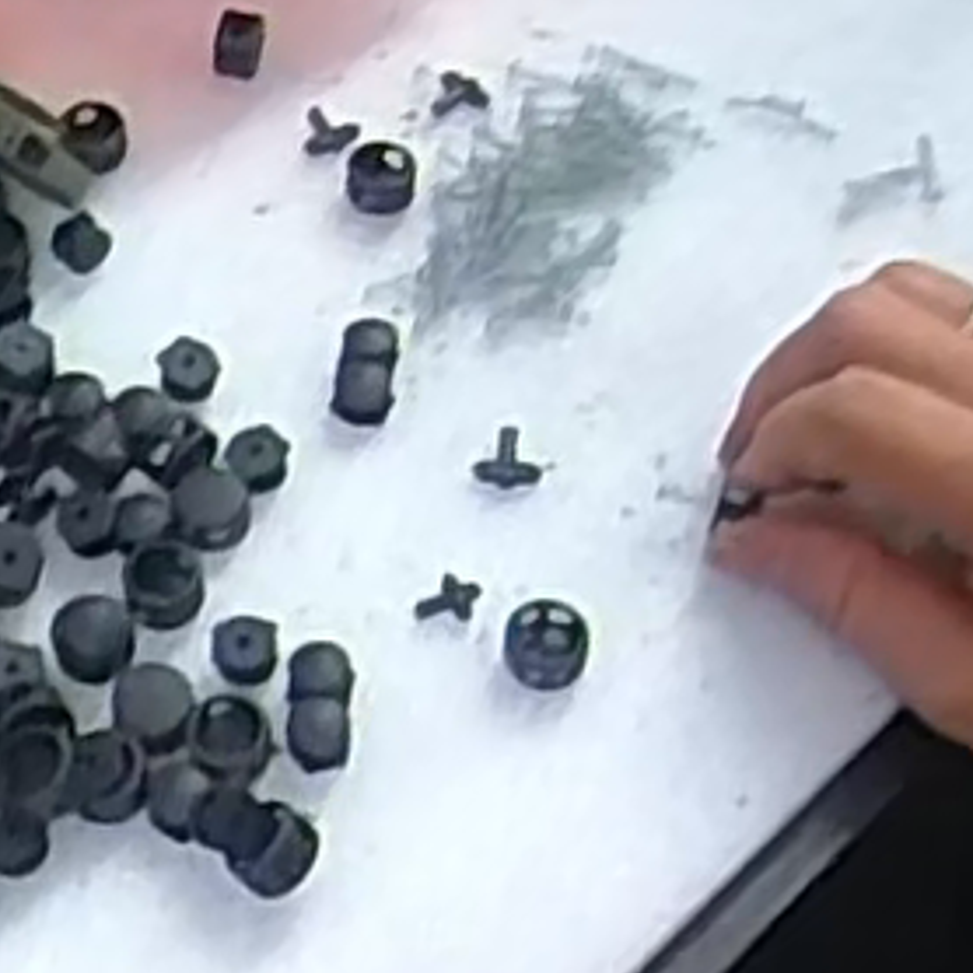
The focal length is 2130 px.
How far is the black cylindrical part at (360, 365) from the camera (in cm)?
48.8
